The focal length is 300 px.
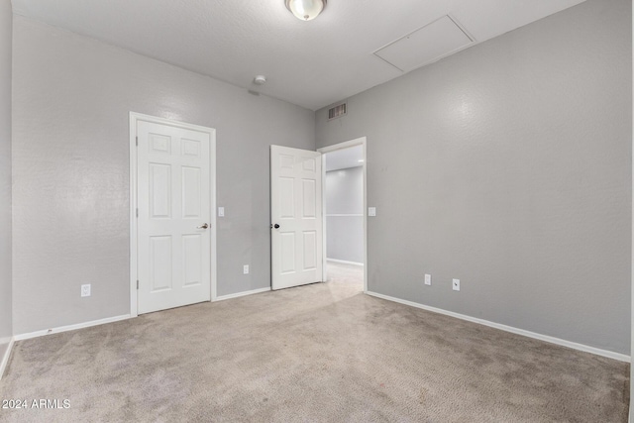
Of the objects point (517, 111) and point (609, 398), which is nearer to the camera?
point (609, 398)

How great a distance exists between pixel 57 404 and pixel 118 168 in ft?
6.66

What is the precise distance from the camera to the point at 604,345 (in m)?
2.18

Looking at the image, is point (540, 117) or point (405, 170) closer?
point (540, 117)

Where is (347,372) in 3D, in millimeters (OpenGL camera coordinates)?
(195, -1041, -1924)

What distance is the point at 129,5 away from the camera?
234 cm

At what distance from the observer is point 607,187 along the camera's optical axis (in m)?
2.18

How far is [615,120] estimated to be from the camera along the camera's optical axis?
7.04 feet

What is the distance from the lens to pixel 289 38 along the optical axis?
2756 millimetres

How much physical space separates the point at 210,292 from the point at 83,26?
2.84 metres

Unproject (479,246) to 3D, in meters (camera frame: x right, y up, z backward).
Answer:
(1.55, -0.33, -2.85)

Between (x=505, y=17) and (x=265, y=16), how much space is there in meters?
1.98

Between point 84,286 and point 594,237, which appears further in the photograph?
point 84,286

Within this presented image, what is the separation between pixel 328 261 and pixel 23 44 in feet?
19.5

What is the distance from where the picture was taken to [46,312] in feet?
8.32

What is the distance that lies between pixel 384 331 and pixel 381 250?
1.25 metres

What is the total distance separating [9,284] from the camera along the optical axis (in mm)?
2297

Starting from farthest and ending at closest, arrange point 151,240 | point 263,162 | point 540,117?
point 263,162 > point 151,240 > point 540,117

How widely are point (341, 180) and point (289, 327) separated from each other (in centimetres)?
501

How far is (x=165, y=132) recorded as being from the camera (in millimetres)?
3227

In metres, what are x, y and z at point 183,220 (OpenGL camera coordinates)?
(-1.49, -0.10, -3.34)

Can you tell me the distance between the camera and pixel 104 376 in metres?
1.88

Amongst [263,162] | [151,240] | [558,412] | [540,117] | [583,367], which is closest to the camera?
[558,412]
